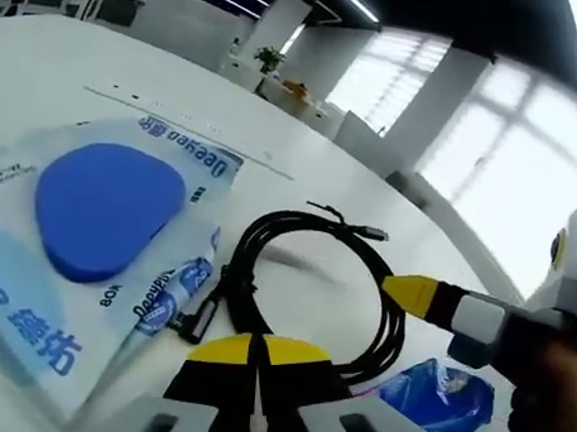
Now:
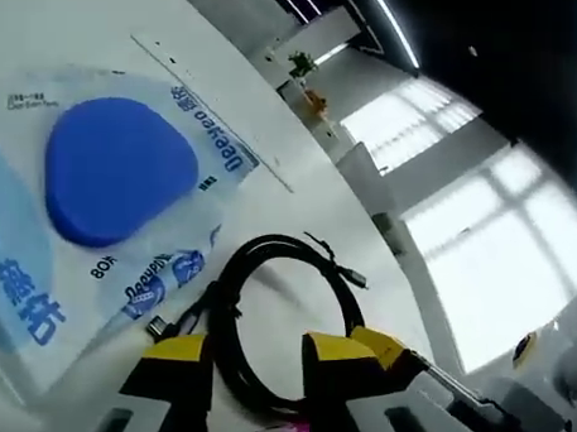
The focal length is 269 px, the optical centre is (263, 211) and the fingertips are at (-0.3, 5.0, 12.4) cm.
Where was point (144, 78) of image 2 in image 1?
[109, 121]
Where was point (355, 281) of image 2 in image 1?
[372, 235]
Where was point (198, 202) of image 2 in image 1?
[193, 214]
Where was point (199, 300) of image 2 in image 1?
[216, 287]
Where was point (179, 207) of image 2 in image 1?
[174, 223]
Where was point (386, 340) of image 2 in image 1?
[419, 279]
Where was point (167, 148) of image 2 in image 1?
[148, 175]
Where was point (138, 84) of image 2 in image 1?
[104, 127]
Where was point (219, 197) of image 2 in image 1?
[212, 203]
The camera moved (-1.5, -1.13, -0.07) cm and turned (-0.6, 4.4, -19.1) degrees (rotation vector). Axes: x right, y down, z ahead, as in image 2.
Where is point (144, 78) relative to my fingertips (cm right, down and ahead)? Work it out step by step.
Match in image 1: (109, 121)
Lens distortion: too large to triangulate
Depth by eye ≈ 16.5 cm
Right of the camera ≈ -8.7 cm
Down from the camera ≈ -9.7 cm
From the fingertips = (right, down, depth) − fingertips = (-8.7, -9.7, 16.5) − (-0.3, 5.0, 12.4) = (-8.4, -14.7, 4.1) cm
Between the fingers? no
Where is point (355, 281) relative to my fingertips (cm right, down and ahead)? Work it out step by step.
Match in image 1: (372, 235)
Lens distortion: small
With the camera's turn undone = (372, 235) rotated by (0.6, -4.4, 19.1) degrees = (336, 262)
Shift in x = 336 − 355 = -19 px
Pixels from centre = 336 − 263 = 73 px
Depth = (focal length × move right − pixels from centre × move ahead) / shift = (269 × (-1.5) − 73 × (-0.07)) / (-19) = (-403.5 − (-5.11)) / (-19) = -398.39 / (-19) = 21.0 cm
Right of the camera ≈ 7.7 cm
Down from the camera ≈ 5.8 cm
From the fingertips = (right, down, depth) − fingertips = (7.7, 5.8, 21.0) − (-0.3, 5.0, 12.4) = (8.0, 0.8, 8.6) cm
Between the fingers? no
